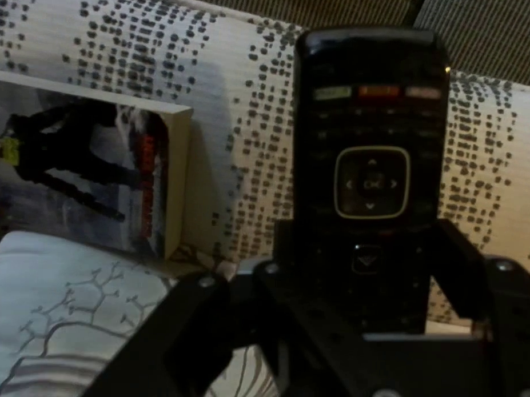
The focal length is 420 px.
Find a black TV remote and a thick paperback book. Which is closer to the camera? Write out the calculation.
Black TV remote: pixel (373, 70), depth ~ 13.9 cm
Thick paperback book: pixel (58, 156), depth ~ 27.5 cm
Comparison: 13.9 < 27.5
Closer: black TV remote
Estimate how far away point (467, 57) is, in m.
0.426
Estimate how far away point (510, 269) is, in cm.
12.2
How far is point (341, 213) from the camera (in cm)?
15.1
